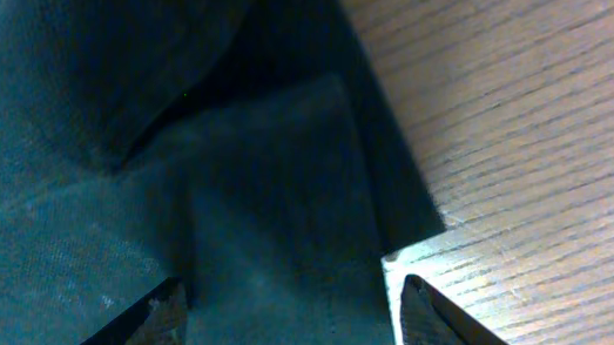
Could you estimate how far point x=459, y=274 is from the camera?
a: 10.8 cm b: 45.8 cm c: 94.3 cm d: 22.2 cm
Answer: a
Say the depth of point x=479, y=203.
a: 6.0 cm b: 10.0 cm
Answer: b
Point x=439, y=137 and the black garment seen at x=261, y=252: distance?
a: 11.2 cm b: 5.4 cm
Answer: b
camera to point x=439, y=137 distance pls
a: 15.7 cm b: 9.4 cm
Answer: b
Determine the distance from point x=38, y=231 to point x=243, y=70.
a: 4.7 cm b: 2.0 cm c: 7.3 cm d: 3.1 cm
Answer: c
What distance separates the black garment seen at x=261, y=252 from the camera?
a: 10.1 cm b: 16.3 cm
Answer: a
